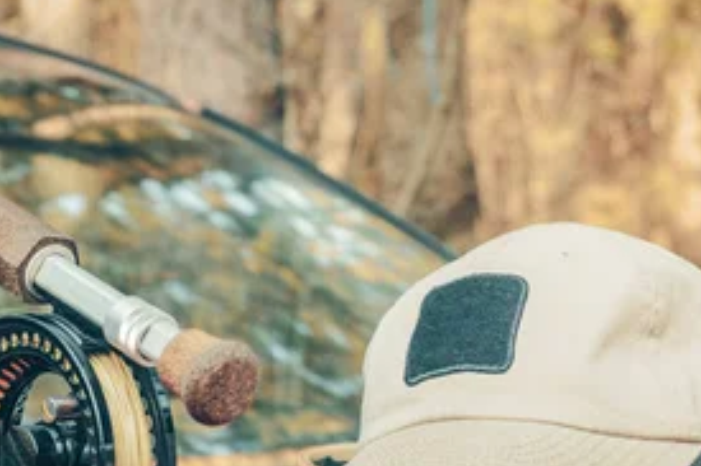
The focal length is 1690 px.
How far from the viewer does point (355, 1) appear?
568 inches

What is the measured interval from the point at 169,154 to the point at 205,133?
0.52 ft

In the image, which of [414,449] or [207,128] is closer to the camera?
[414,449]

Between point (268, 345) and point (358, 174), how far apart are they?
28.5 ft

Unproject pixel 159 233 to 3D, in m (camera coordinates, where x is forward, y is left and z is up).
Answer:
(2.64, 0.30, 0.00)

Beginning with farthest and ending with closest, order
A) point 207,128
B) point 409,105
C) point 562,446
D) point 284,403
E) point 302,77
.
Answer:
point 302,77 > point 409,105 > point 207,128 > point 284,403 > point 562,446

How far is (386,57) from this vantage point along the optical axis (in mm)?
10411

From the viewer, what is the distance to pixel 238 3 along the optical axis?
5.39 m

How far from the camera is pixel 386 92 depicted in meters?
10.1

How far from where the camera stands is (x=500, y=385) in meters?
1.50

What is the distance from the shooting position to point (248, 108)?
547 cm

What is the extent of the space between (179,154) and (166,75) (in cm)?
264

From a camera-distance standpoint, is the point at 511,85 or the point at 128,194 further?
the point at 511,85

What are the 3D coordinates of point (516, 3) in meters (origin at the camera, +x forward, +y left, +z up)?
(19.88, -1.92, 2.67)

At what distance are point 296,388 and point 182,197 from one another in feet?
1.26

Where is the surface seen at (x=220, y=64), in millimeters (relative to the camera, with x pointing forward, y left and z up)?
(5384, 414, 537)

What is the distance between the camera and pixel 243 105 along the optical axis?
17.9 ft

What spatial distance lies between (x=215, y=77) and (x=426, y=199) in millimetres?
3812

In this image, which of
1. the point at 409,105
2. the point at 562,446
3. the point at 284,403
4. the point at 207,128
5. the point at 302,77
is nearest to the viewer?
the point at 562,446

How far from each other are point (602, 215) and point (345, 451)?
13.0 m

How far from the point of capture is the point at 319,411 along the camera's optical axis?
2.50m

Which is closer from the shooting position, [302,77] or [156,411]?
[156,411]

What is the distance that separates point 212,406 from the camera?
1446mm
